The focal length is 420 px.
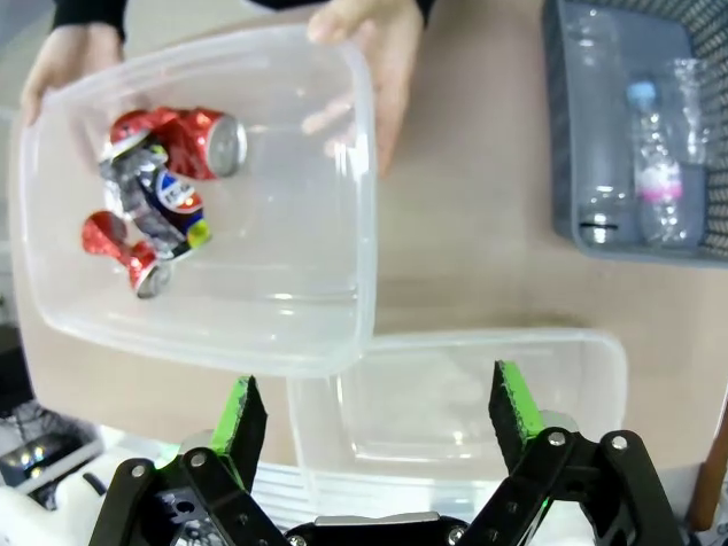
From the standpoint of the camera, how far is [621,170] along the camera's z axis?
1.278 feet

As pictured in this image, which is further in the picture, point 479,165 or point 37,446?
point 37,446

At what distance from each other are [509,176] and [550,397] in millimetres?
256

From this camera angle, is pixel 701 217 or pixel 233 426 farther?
pixel 701 217

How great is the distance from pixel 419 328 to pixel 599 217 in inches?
9.35

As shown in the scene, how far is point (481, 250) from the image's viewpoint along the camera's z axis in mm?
436

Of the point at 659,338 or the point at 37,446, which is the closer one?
the point at 659,338

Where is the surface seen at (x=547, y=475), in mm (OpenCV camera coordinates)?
(42, 46, 82)

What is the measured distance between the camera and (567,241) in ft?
1.357

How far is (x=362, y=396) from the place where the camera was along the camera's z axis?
1.593 feet

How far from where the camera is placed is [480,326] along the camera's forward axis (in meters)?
0.445

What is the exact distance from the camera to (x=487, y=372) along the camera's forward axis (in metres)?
0.449

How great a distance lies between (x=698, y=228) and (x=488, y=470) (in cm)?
39.0

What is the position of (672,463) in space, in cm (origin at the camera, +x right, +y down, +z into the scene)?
(41.4, 25.4, 40.5)

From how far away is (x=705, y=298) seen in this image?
1.242 feet

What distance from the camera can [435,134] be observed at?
1.414 ft

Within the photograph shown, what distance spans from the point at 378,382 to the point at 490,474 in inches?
7.37

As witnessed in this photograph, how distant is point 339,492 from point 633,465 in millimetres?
521

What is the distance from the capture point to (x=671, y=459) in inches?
15.97

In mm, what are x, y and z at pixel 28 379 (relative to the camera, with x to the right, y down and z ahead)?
(-1425, 442, 1313)

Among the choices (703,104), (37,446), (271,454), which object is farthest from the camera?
(37,446)

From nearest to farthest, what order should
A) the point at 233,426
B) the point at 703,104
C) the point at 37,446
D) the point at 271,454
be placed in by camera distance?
the point at 233,426, the point at 703,104, the point at 271,454, the point at 37,446

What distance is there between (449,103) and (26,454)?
2684 millimetres
